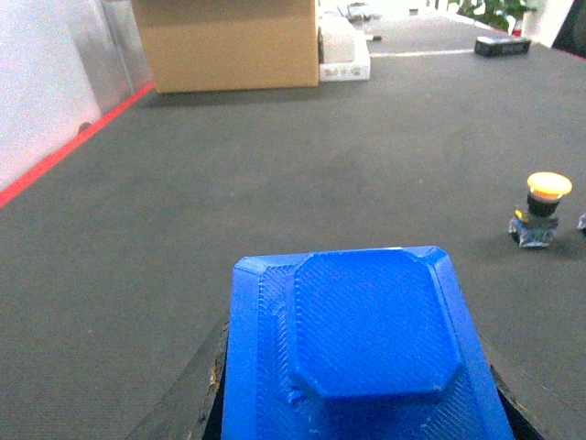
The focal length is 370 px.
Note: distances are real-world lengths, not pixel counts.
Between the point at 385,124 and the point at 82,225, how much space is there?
0.581 metres

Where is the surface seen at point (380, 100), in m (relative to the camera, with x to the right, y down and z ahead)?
(0.192, -0.310, 0.887)

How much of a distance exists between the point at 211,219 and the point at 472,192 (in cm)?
37.1

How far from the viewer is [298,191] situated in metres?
0.560

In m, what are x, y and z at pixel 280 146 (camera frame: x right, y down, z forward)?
(-0.038, -0.157, 0.701)

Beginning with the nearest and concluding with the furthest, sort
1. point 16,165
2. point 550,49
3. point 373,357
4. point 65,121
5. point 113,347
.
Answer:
point 373,357 < point 113,347 < point 16,165 < point 65,121 < point 550,49

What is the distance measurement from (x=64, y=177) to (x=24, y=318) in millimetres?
360

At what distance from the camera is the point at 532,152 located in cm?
61.8

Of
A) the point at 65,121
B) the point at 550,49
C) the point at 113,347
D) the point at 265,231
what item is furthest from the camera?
the point at 550,49

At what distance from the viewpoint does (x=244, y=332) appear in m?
0.068

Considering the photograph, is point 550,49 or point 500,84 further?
point 550,49

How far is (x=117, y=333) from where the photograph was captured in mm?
362

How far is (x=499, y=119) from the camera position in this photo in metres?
0.750

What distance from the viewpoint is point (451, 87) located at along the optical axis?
944 millimetres

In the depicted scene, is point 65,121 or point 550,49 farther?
point 550,49

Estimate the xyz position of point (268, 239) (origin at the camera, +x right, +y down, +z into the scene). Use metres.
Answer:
(-0.040, 0.013, 0.466)

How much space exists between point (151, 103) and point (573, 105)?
1008 mm

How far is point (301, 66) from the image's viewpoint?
97.3cm

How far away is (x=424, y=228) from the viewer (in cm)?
46.1

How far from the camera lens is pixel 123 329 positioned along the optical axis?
36.5 centimetres

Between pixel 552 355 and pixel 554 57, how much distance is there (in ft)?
3.816

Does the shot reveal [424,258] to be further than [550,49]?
No

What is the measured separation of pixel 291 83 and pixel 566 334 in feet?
2.862
